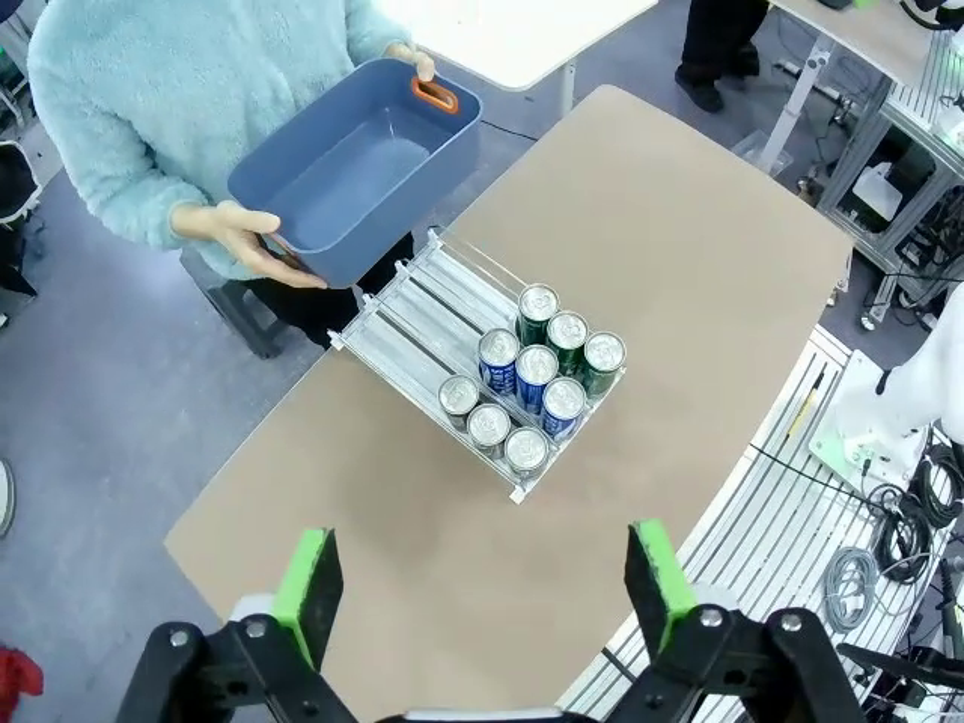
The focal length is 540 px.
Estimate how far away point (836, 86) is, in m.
2.166
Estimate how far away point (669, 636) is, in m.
0.098
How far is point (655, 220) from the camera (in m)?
0.870
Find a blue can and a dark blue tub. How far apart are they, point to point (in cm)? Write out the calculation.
Blue can: at (564, 399), depth ≈ 63.1 cm
Dark blue tub: at (350, 173), depth ≈ 65.3 cm
Gap across the image ≈ 39.0 cm
Depth gap = 65.3 − 63.1 = 2.2 cm
Straight-line distance = √(gap across the image² + depth gap²) = √(39.0² + 2.2²) = 39.1 cm
